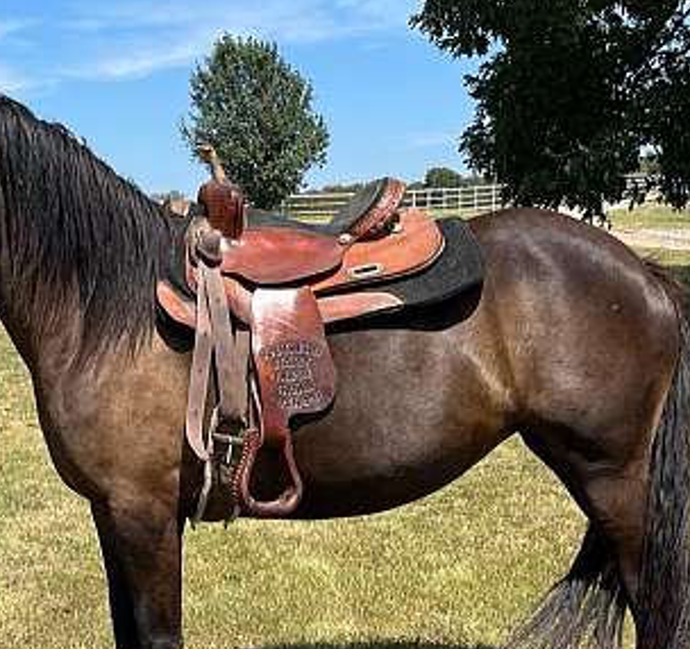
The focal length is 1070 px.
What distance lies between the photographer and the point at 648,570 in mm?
3500

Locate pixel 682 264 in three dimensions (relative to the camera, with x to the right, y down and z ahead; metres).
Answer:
(7.00, -1.25, 23.02)

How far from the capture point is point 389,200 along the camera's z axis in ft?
11.4

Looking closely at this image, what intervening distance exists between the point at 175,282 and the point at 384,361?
0.68 metres

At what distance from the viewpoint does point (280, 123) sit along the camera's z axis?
49633mm

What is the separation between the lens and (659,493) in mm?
3505

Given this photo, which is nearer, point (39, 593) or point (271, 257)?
point (271, 257)

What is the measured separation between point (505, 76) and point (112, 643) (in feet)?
34.7

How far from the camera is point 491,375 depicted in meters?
3.35

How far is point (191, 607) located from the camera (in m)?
4.96

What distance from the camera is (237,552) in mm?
5792

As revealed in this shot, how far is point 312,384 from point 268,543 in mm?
3043

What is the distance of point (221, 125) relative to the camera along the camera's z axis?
49.6m

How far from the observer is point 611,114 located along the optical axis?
1346 cm

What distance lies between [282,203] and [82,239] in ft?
133

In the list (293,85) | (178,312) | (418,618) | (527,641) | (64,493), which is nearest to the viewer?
(178,312)

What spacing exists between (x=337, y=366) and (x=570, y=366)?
73 centimetres

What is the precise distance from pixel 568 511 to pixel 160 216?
12.8 ft

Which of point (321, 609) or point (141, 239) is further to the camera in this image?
point (321, 609)

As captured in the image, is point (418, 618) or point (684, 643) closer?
point (684, 643)

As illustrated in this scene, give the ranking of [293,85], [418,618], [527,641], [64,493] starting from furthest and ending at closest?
[293,85], [64,493], [418,618], [527,641]

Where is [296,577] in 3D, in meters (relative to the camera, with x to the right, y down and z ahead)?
(-0.25, 1.28, 5.36)

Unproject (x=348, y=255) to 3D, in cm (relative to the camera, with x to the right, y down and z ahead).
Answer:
(1, -21, 332)
